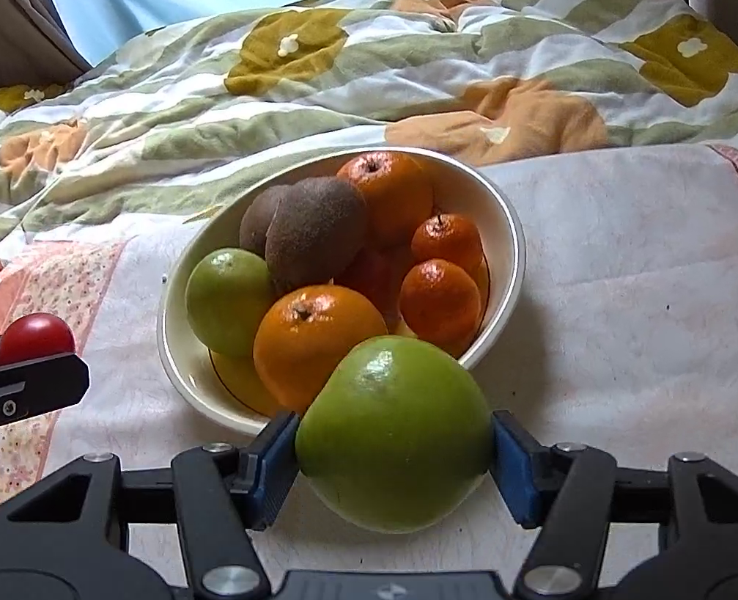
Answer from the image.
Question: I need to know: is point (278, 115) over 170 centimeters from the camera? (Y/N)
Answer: N

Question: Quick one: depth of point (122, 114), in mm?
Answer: I'd estimate 985 millimeters.

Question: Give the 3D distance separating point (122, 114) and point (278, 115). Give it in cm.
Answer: About 40.5 centimeters, straight-line.

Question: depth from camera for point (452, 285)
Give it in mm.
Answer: It's roughly 247 millimeters from the lens.

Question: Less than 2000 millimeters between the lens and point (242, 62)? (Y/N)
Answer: Y

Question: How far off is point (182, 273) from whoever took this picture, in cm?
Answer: About 31.3 centimeters.

